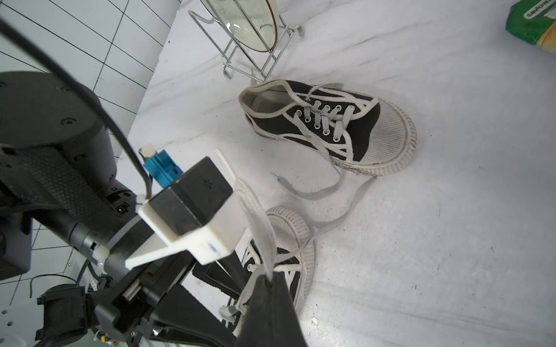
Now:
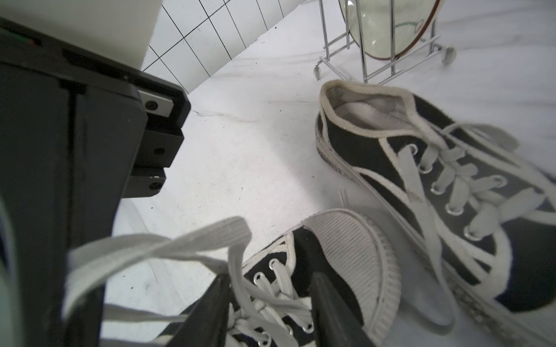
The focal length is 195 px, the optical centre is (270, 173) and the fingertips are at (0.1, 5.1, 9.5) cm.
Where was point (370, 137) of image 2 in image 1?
[278, 115]
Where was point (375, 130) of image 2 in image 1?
[279, 109]
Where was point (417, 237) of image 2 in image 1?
[320, 153]
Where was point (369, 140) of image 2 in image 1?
[278, 117]
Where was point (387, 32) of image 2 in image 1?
[256, 36]
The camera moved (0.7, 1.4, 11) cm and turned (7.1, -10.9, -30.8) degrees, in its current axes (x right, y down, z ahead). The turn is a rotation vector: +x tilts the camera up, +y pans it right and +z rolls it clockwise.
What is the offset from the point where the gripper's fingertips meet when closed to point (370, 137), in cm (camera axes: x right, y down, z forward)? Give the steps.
Match in image 1: (278, 115)
Lens distortion: small, but non-square pixels can throw off triangulation
Depth by eye ~ 16.0 cm
Right of the camera ~ 8.2 cm
Down from the camera ~ -2.7 cm
Offset = (right, down, depth) - fingertips = (8.2, -2.7, 16.0) - (0.1, 5.1, 9.5) = (8.1, -7.8, 6.5) cm
Would the fingertips close on that exact spot? no
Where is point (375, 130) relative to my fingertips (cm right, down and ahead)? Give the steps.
Match in image 1: (279, 109)
Lens distortion: small, but non-square pixels can throw off triangulation
Depth by eye ~ 16.2 cm
Right of the camera ~ 8.8 cm
Down from the camera ~ -3.4 cm
Offset = (right, down, depth) - fingertips = (8.8, -3.4, 16.2) - (0.1, 5.1, 9.5) = (8.7, -8.5, 6.7) cm
Would the fingertips close on that exact spot? no
